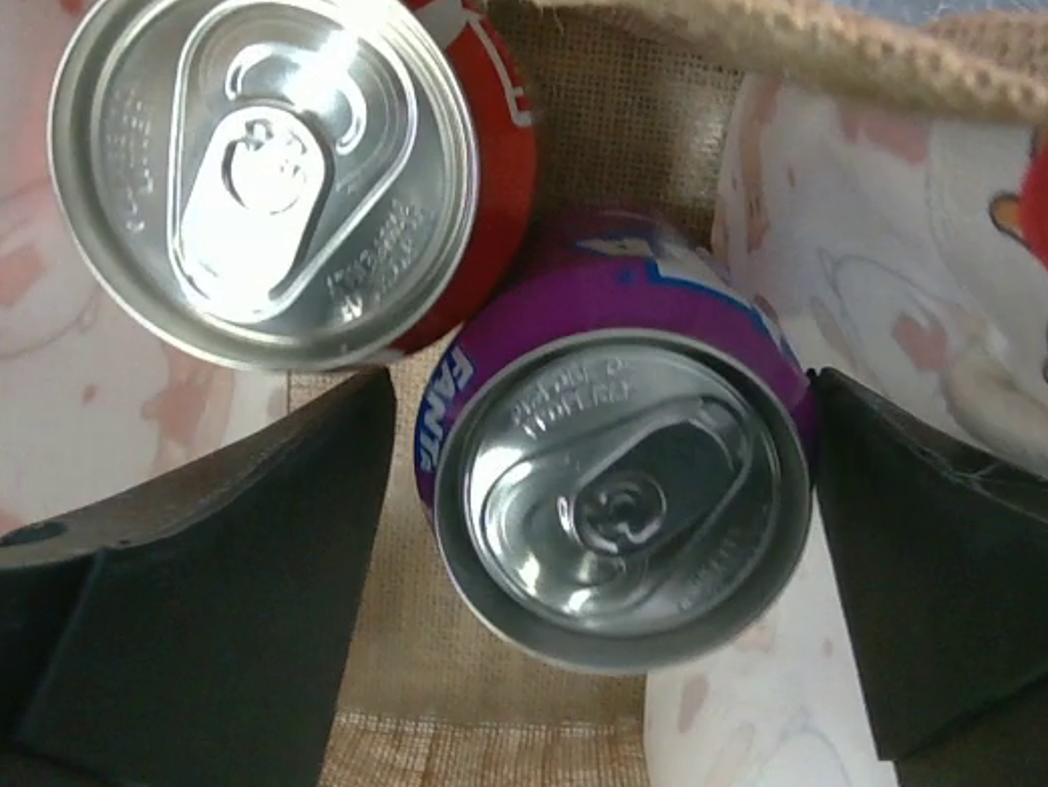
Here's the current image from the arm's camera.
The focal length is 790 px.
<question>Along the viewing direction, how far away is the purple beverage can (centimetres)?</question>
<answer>10.7</answer>
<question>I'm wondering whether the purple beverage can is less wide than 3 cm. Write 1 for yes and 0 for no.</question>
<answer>0</answer>
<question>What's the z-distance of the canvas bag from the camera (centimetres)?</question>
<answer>25.0</answer>
